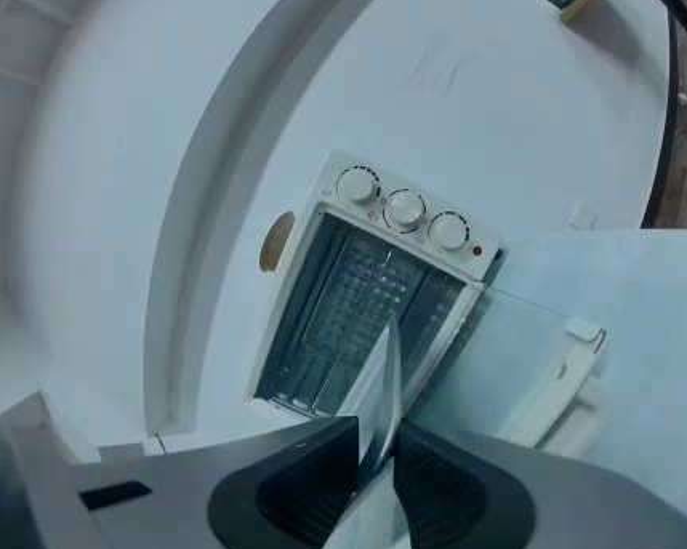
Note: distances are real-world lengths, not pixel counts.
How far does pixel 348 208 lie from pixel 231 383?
78.7 cm

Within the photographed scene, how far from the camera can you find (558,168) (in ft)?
1.73

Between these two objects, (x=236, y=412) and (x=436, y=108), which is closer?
(x=436, y=108)

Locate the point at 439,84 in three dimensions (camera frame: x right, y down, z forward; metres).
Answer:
(0.245, -0.536, 0.556)

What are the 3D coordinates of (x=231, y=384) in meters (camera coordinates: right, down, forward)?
(-0.408, 0.382, 0.788)

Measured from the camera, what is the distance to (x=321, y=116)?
2.039 feet

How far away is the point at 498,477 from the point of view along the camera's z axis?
0.04 m

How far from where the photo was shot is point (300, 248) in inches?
12.18

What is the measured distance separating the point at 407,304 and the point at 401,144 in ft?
1.51

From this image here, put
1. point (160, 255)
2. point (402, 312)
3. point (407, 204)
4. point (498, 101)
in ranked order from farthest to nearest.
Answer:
1. point (160, 255)
2. point (498, 101)
3. point (402, 312)
4. point (407, 204)

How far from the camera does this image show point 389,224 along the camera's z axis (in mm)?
290

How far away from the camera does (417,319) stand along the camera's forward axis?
345 millimetres

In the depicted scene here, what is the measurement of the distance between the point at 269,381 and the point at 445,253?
1.109 feet

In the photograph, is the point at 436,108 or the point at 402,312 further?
the point at 436,108

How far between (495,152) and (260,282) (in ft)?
2.48

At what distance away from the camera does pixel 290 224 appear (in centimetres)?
38.6

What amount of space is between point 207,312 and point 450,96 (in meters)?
0.96

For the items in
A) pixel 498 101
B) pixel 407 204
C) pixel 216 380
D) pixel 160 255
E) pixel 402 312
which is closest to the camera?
pixel 407 204

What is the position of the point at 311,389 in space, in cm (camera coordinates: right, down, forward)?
(-5.8, 19.6, 38.9)

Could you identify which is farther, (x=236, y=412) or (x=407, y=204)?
(x=236, y=412)

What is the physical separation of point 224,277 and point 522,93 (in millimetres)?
1029

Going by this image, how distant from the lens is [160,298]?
0.75 m

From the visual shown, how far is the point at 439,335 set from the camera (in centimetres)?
30.6
